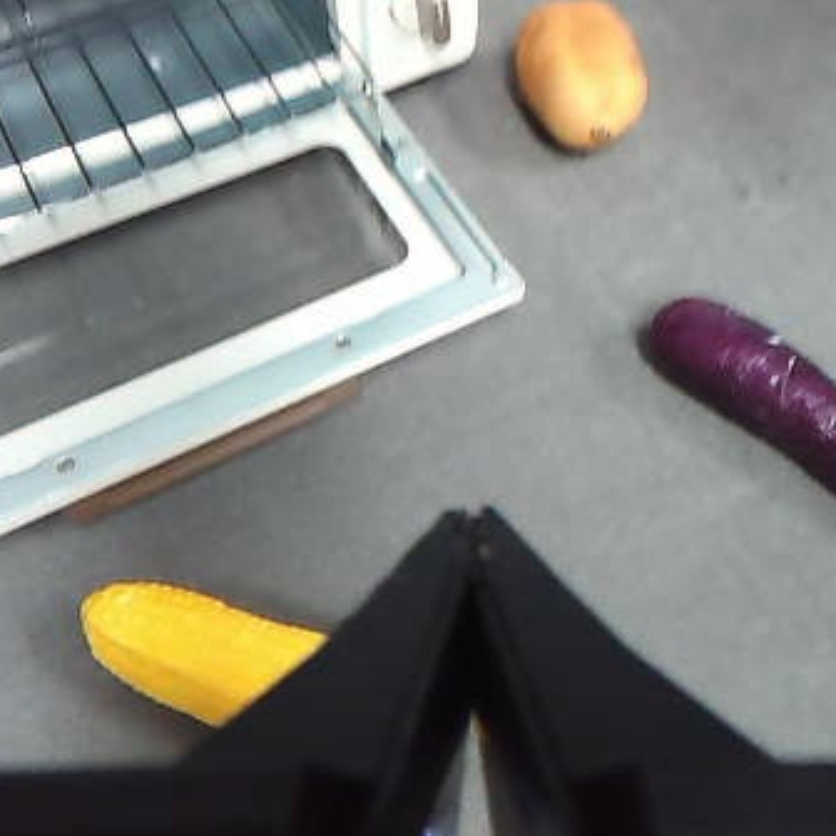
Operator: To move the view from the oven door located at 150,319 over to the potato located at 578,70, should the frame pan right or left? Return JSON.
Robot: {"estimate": "right"}
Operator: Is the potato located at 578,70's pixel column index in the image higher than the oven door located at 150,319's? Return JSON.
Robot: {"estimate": "yes"}
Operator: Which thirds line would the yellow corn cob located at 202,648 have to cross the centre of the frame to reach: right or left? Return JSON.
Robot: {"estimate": "right"}
